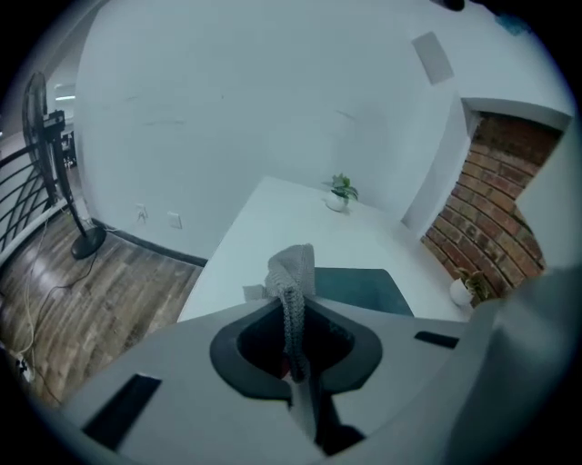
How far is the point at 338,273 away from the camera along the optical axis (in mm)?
147

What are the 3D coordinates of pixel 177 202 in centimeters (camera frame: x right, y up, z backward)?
(-59.6, 14.7, -60.8)

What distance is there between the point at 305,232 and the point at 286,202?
0.350 feet

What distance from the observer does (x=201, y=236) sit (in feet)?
2.392

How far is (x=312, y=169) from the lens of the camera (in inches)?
21.03

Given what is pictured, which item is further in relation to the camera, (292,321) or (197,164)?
(197,164)

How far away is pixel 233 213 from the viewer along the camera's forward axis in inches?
25.52

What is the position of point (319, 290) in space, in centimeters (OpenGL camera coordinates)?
(2.9, -5.7, -12.4)

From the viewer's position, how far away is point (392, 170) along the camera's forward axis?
513 mm

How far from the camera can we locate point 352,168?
0.525 metres

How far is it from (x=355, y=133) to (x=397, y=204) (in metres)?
0.373

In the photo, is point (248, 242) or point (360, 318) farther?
point (248, 242)

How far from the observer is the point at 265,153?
0.499 m

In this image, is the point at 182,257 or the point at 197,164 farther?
the point at 182,257

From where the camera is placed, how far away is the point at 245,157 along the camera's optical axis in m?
0.506

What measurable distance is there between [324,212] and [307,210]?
4.3 cm

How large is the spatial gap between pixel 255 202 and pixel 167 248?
38.50 inches
